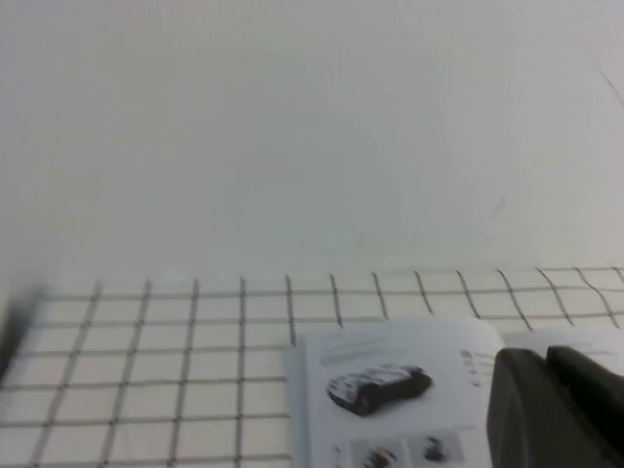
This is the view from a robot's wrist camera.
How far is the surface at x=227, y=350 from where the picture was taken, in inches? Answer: I'd estimate 22.6 inches.
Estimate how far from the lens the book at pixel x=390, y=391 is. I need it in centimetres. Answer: Depth: 51.3 centimetres.
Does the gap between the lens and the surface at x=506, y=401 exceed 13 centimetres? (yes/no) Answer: no
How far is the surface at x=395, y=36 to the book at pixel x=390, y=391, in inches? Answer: 12.4 inches or so.
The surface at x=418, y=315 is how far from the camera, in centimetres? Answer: Its depth is about 63.4 centimetres.
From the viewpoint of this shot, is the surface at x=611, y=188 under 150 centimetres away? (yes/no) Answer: yes
